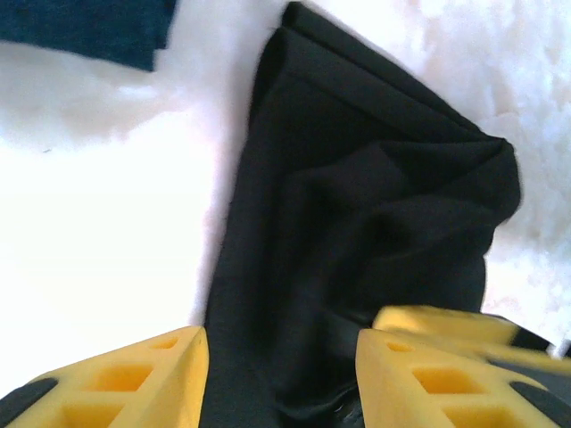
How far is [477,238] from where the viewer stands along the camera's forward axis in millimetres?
270

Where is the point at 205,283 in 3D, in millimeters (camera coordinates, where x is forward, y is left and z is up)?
(183, 39, -35)

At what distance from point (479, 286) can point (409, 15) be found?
215 millimetres

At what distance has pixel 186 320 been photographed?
18.2 cm

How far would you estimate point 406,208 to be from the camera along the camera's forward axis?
0.725 feet

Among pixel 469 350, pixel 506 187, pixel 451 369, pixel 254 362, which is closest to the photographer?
pixel 451 369

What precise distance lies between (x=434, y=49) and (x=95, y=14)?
0.21 metres

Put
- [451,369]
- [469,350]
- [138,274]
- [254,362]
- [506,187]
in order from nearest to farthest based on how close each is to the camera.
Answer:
[451,369], [469,350], [138,274], [254,362], [506,187]

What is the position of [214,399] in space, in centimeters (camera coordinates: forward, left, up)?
(19.6, 3.7, -10.2)

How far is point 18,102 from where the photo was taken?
0.439ft

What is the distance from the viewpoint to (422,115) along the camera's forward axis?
0.758 ft

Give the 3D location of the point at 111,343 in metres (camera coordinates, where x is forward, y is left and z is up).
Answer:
(0.166, 0.080, -0.060)

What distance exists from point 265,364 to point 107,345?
0.290 feet

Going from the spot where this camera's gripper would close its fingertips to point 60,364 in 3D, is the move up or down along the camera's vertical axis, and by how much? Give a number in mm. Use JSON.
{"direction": "down", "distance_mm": 32}

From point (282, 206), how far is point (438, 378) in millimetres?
132

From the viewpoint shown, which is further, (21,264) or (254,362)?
(254,362)

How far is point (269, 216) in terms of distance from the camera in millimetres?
192

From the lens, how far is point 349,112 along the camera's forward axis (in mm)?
205

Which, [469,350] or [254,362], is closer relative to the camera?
[469,350]

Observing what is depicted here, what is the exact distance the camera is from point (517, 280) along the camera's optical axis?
1.112ft

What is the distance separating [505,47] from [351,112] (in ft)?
0.53

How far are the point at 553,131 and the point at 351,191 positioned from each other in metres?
0.25

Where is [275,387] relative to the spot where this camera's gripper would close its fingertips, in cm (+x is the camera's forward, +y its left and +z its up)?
(11.6, 0.3, -6.8)

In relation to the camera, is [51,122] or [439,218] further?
[439,218]

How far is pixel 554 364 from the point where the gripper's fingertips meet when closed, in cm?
8.7

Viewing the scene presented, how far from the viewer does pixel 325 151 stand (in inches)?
8.00

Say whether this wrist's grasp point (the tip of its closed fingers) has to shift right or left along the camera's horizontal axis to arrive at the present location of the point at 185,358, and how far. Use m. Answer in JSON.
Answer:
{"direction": "left", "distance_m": 0.021}
